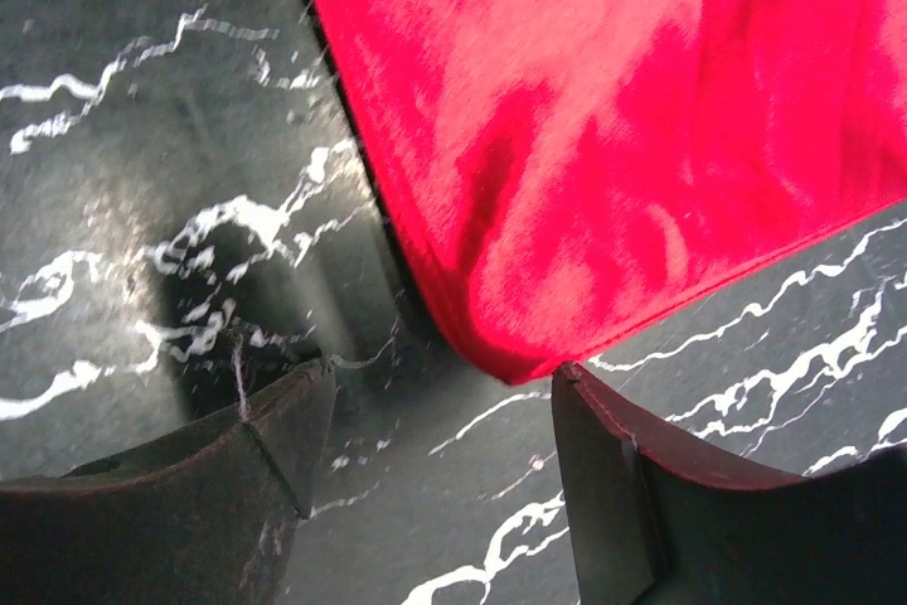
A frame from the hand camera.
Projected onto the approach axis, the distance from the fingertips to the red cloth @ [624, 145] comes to 5.6 cm.
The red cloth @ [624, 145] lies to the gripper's right.
